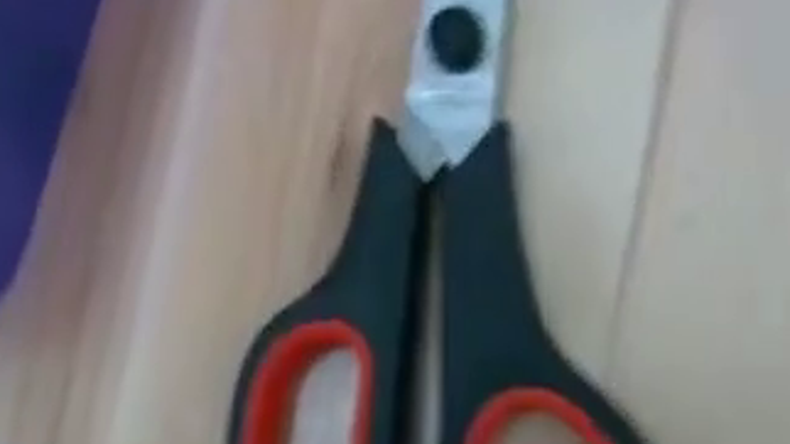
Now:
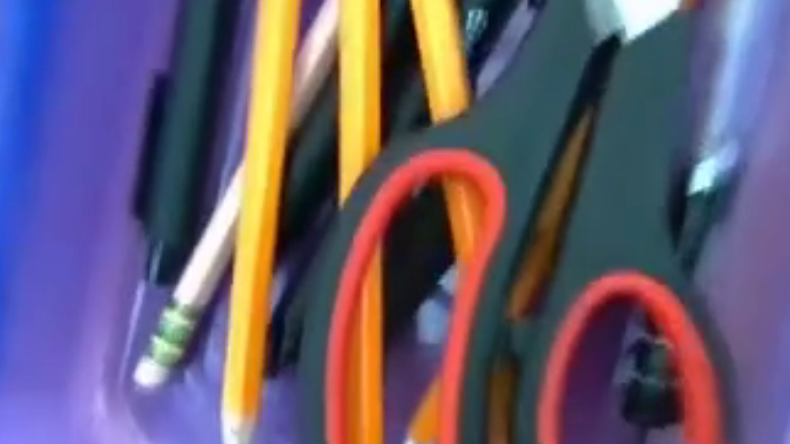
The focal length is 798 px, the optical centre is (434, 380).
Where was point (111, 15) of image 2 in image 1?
out of view
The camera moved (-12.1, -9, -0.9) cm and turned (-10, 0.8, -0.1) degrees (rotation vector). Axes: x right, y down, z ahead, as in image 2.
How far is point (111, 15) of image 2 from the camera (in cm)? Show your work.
In image 1: out of view, so can't triangulate
Depth by eye ≈ 15.6 cm
